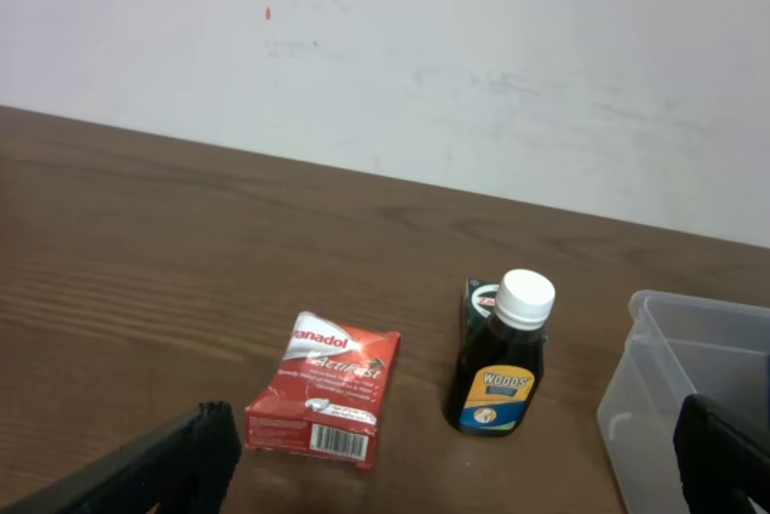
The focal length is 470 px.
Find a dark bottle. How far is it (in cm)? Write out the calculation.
Position in the image: (501, 357)
Opposite edges: (468, 337), (542, 372)
Apparent span = sqrt((542 - 468)**2 + (372 - 337)**2) = 82 px
Physical span ~ 4.7 cm
Depth = focal length * physical span / apparent span = 470 * 4.7 / 82 = 26.9 cm
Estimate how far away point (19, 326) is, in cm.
29.7
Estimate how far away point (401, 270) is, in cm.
43.5
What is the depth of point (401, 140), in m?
0.574
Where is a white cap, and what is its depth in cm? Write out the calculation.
Position in the image: (525, 294)
Opposite edges: (515, 328), (533, 272)
Apparent span = sqrt((533 - 515)**2 + (328 - 272)**2) = 59 px
Physical span ~ 3.2 cm
Depth = focal length * physical span / apparent span = 470 * 3.2 / 59 = 25.5 cm
